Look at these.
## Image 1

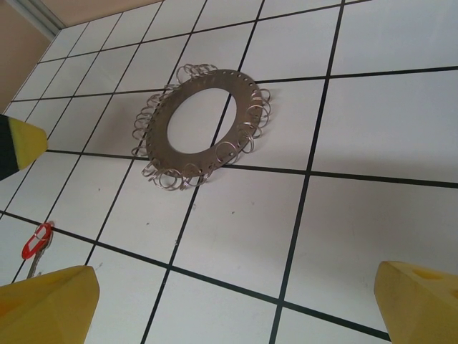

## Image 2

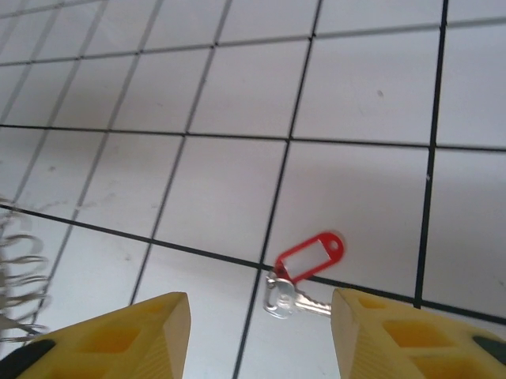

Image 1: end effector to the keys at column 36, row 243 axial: 7.4 in
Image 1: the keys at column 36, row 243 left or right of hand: Left
